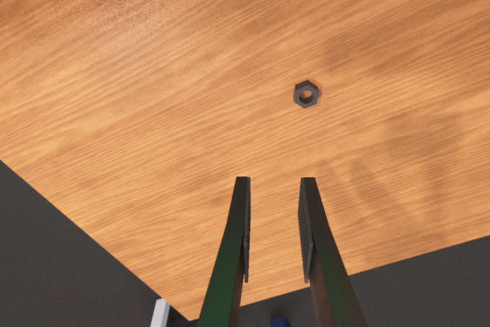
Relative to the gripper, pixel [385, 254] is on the right.
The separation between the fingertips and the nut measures 120 mm.
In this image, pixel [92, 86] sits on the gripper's left.
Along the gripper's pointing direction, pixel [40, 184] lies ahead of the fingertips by 119 mm.
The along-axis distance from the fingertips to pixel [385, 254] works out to 125 mm.
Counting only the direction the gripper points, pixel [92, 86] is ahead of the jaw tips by 118 mm.
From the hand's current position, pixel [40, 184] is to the left.
